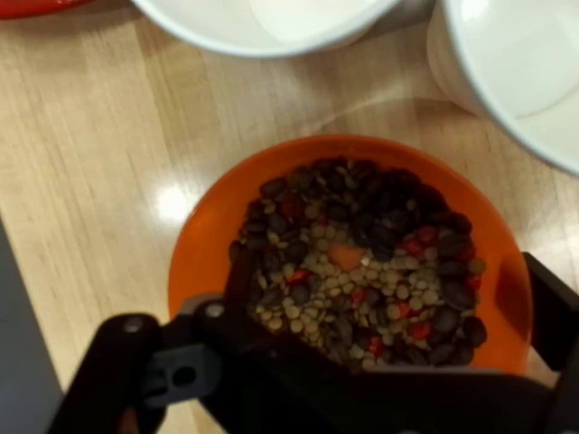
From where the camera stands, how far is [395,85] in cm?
17.0

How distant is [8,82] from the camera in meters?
0.21

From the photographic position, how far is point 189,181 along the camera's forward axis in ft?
0.65

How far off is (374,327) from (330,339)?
18mm

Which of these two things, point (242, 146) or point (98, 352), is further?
point (242, 146)

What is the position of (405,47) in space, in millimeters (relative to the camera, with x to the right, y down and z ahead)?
(44, -64, 167)

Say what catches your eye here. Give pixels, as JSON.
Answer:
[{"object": "bowl", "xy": [202, 241]}]

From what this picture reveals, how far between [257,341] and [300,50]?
0.204 ft

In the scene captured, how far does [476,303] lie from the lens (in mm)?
160

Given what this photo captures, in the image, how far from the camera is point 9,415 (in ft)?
5.28

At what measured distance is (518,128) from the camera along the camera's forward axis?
0.265 feet

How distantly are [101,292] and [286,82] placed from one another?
13.7 centimetres

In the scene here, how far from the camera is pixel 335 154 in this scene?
16.7cm

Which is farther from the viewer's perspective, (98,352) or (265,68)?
(265,68)

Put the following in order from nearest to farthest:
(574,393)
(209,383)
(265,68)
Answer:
(574,393), (209,383), (265,68)

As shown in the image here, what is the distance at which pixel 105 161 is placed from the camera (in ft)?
0.68

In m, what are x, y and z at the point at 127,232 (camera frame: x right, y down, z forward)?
(-0.077, 0.007, 0.212)

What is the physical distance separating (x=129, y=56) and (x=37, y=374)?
167.2 centimetres
